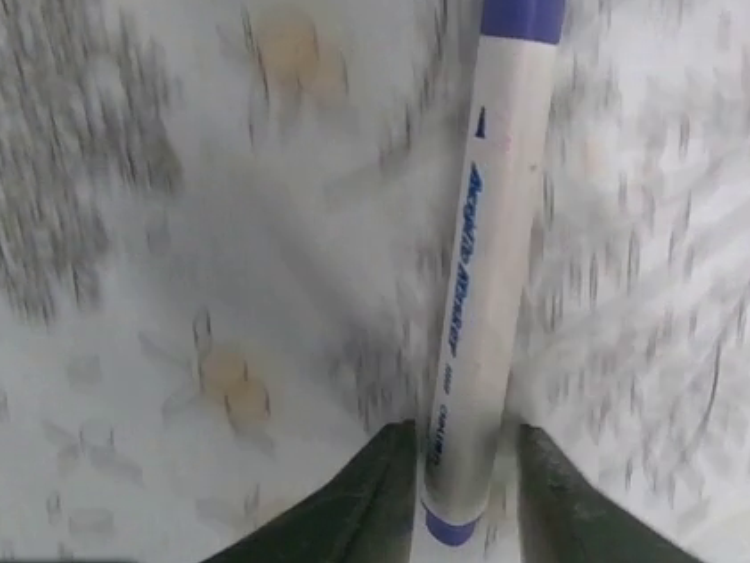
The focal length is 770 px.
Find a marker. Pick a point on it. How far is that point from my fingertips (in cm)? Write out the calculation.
Where the fingertips would meet: pixel (462, 443), depth ≈ 14.9 cm
Marker: pixel (519, 9), depth ≈ 11.8 cm
Ahead = object depth - fingertip depth = 11.8 - 14.9 = -3.1 cm
Right of the fingertips ≈ 0.9 cm
Down from the fingertips ≈ -7.1 cm
Total distance = √(ahead² + right² + down²) = √((-3.1)² + 0.9² + (-7.1)²) = 7.8 cm
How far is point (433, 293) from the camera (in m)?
0.142
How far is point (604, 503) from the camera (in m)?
0.101
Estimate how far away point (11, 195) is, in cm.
13.7
